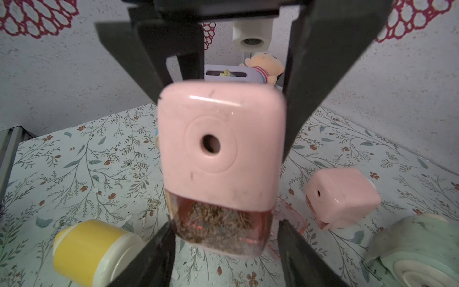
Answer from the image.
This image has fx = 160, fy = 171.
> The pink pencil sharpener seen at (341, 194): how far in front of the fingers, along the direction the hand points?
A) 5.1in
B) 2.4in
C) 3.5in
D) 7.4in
C)
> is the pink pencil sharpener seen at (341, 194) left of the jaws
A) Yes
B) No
B)
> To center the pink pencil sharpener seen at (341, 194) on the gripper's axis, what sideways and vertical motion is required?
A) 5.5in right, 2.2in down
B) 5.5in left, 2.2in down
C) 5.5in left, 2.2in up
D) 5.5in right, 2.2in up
A)
